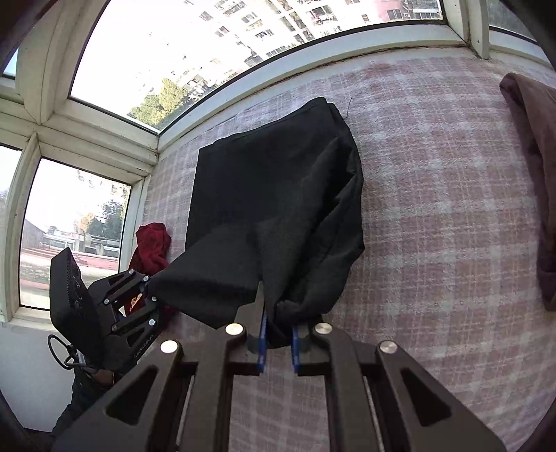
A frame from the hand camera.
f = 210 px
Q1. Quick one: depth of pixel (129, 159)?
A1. Pixel (129, 159) sits 407 mm from the camera.

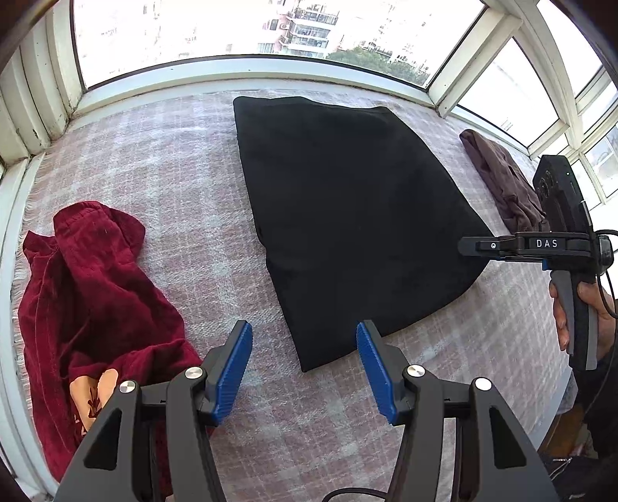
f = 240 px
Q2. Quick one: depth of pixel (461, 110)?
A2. Pixel (461, 110) sits 449 mm from the camera.

